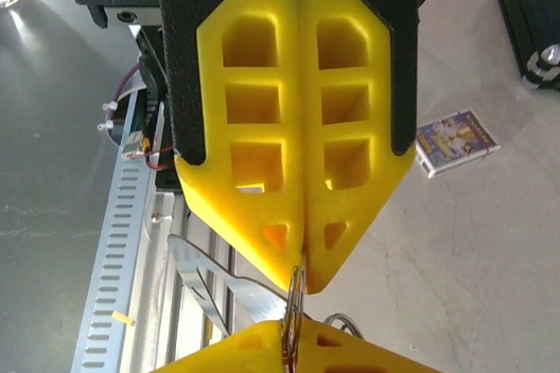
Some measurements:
the card forward distance from tips along the tool axis (mm) = 372
lateral correction for the card = right
